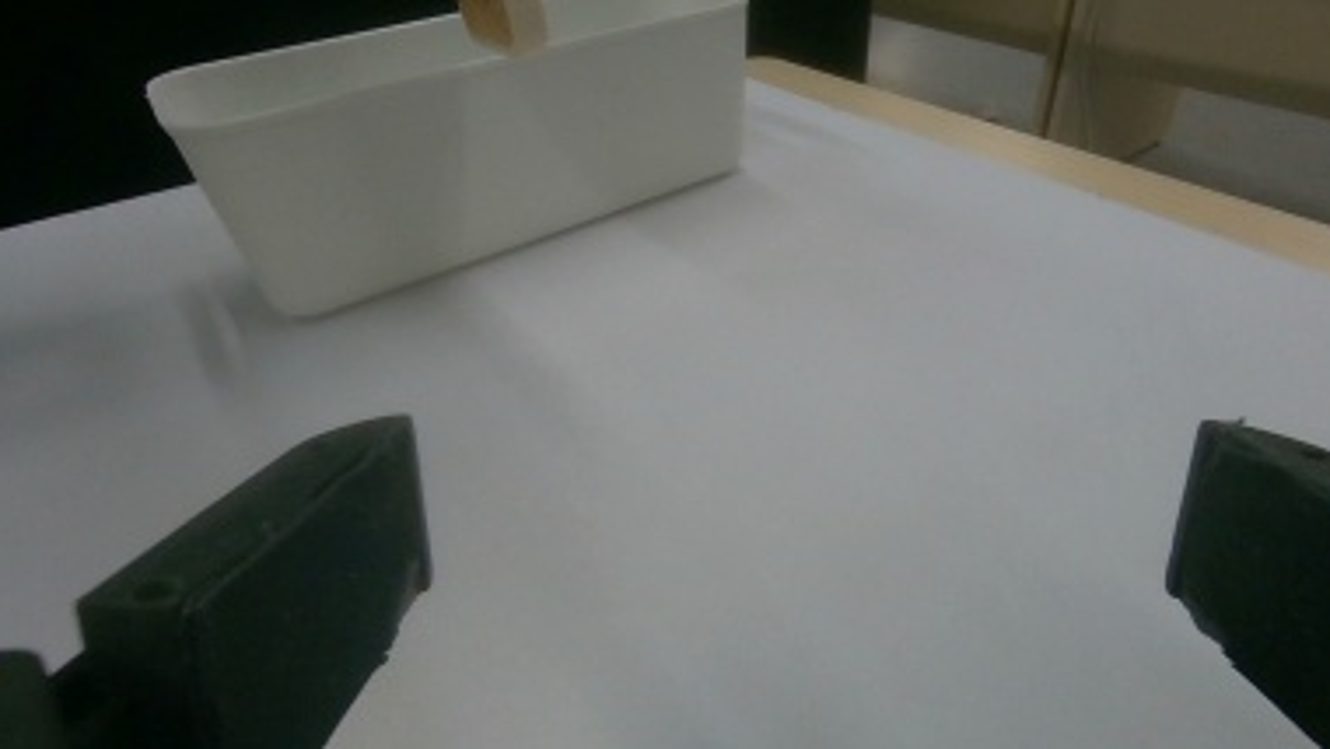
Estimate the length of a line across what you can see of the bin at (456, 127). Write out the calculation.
True size ≈ 26.3 cm
Opposite edges: (212, 206), (746, 15)
Size in the image = √((746 − 212)² + (206 − 15)²) = 567 px
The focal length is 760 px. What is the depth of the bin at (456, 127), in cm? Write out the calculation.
Depth = focal length × true size / size in the image = 760 × 26.3 / 567 = 35.3 cm
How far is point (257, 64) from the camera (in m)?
0.37
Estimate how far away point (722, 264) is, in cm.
37.0
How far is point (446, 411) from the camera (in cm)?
29.5
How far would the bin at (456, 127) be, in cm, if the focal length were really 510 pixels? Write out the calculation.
Depth = focal length × true size / size in the image = 510 × 26.3 / 567 = 23.7 cm
